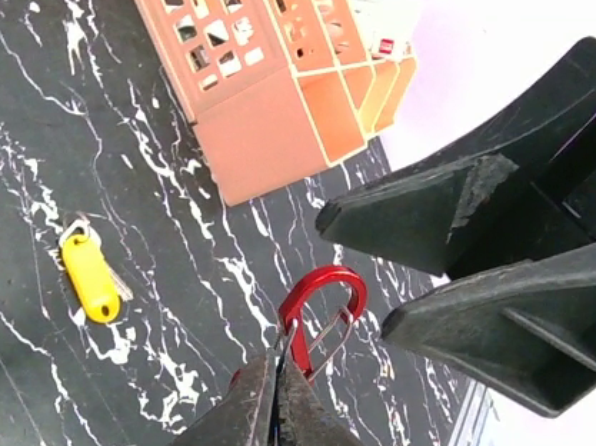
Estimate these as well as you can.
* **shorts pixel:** No shorts in view
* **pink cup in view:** No
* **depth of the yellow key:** 295 millimetres
